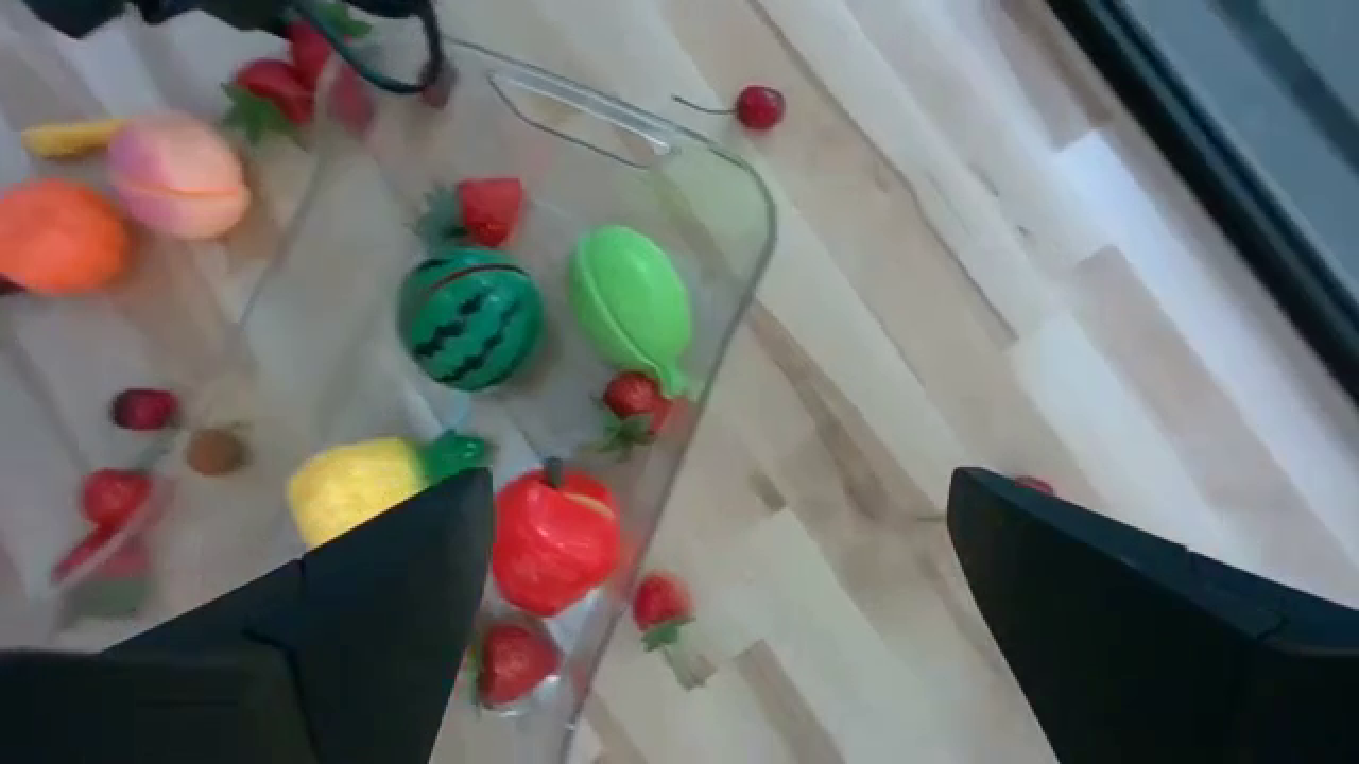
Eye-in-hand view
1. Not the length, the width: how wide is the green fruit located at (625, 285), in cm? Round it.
approx. 5 centimeters
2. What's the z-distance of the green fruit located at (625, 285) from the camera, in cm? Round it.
approx. 30 centimeters
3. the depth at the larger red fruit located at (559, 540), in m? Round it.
approx. 0.27 meters
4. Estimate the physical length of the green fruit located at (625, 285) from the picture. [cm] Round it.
approx. 8 centimeters
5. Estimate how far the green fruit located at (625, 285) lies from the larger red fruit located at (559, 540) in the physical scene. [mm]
approx. 109 millimeters
